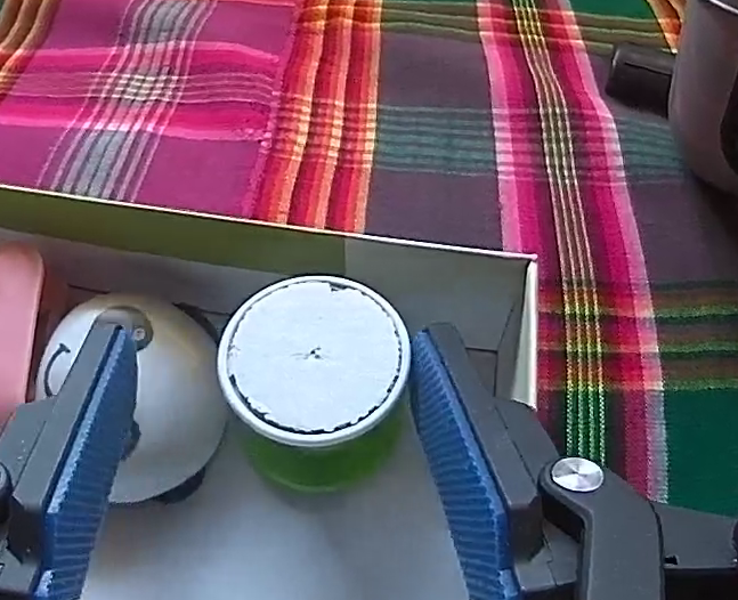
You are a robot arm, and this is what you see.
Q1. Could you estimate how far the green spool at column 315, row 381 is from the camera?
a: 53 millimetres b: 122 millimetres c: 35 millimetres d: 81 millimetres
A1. b

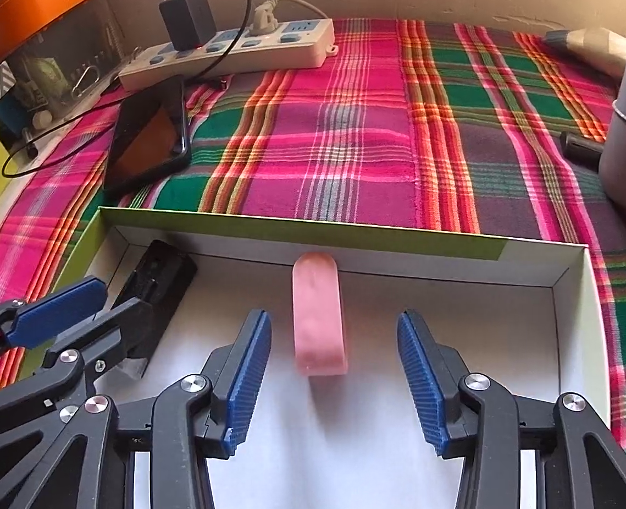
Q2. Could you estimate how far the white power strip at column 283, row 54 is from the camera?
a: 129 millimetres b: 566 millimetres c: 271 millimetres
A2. c

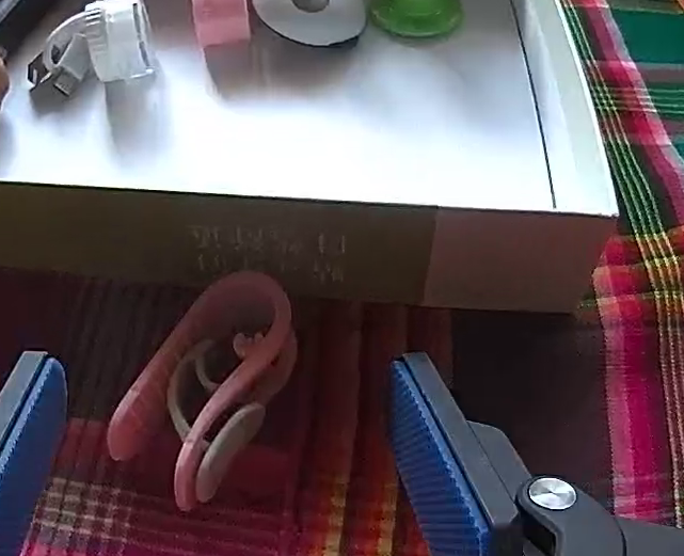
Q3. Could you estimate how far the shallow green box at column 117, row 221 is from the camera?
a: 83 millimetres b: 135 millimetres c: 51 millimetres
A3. b

